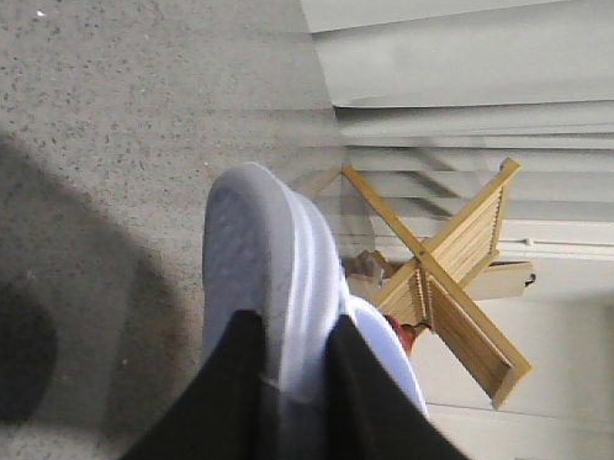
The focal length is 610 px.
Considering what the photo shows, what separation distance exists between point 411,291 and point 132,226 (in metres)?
0.74

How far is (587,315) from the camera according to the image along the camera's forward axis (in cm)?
182.4

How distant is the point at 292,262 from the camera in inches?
4.18

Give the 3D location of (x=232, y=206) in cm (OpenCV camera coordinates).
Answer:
(-1.6, -0.5, 13.0)

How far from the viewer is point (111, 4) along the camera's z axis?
0.999 ft

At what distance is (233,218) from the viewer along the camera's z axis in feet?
0.42

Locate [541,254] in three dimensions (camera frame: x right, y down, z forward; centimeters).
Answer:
(53.1, 5.4, 140.4)

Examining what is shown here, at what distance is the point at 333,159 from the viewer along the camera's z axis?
920 mm

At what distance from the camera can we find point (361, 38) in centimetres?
78.0

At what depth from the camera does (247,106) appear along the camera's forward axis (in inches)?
20.45

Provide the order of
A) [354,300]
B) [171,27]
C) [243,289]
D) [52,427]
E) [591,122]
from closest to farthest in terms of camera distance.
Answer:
[243,289]
[354,300]
[52,427]
[171,27]
[591,122]

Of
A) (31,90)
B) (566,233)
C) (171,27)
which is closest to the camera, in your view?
(31,90)

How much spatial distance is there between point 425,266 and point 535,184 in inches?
13.51

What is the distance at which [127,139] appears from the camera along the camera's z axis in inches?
12.85

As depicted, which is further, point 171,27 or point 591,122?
point 591,122

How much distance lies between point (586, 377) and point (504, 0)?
1.43 m

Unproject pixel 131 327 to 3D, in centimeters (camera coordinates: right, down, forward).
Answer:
(-9.8, 5.4, 34.2)

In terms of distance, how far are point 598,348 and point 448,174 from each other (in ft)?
3.18

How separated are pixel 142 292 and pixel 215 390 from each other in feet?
0.92

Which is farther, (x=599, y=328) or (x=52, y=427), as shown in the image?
(x=599, y=328)

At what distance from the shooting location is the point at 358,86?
855 mm

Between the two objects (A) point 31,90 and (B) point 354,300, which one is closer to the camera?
(B) point 354,300

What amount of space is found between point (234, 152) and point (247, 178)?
1.218 feet
